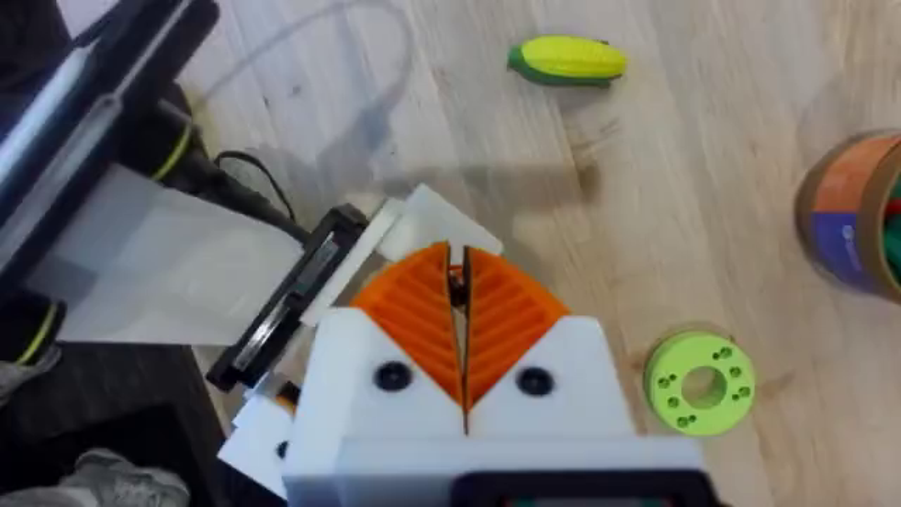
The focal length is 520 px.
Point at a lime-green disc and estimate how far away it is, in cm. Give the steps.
Position in the image: (696, 349)
Edges: (660, 344), (738, 422)
Span in pixels = √((738 − 660)² + (422 − 344)²) = 110 px
Real span ≈ 9.3 cm
Distance = focal length × real span / span in pixels = 520 × 9.3 / 110 = 44.0 cm
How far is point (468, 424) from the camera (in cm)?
12.2
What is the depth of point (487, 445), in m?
0.106
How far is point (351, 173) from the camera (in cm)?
42.4
